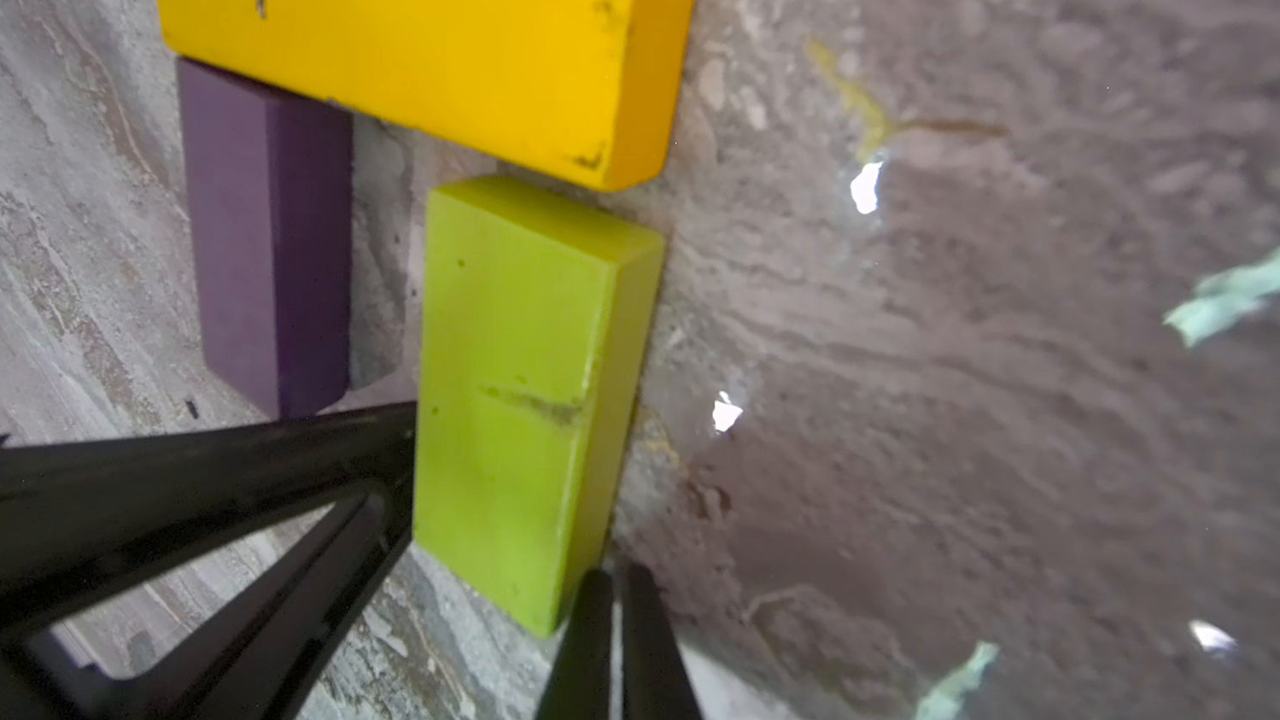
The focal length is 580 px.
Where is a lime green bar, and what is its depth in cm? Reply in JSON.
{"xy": [539, 276], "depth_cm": 7.2}
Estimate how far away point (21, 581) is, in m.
0.06
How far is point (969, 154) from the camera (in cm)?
5.8
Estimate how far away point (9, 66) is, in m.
0.17
